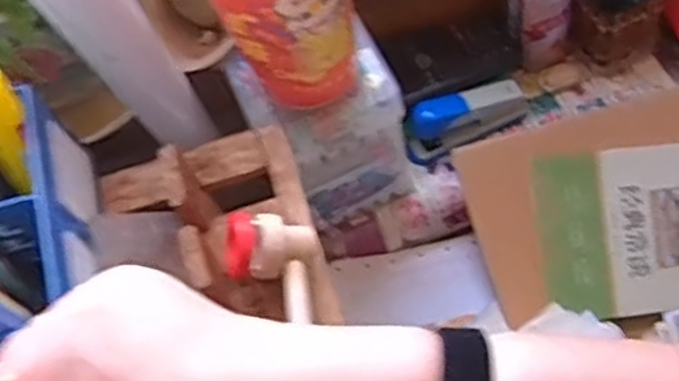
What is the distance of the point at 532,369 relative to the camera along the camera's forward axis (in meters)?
0.299

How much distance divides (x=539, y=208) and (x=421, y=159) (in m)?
0.129

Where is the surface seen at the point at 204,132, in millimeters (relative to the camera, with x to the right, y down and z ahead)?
(-113, -50, 741)

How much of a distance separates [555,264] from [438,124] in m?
0.173

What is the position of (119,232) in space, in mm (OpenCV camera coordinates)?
(-136, 28, 552)

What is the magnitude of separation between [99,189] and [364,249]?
277 mm

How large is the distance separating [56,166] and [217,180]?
0.099m

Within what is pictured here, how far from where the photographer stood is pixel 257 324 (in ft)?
1.097

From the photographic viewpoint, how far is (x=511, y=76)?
2.667ft

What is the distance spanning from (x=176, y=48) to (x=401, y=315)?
0.320 meters

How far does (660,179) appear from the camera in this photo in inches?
29.96

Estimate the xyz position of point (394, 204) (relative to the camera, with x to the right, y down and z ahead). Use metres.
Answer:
(0.055, 0.013, 0.782)

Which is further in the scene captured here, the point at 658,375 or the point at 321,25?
the point at 321,25

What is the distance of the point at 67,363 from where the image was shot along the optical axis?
0.307 meters

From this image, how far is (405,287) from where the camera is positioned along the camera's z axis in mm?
785

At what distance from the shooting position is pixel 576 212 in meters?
0.748

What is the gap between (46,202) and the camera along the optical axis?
0.496 metres

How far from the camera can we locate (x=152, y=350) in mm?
317

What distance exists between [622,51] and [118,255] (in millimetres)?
505
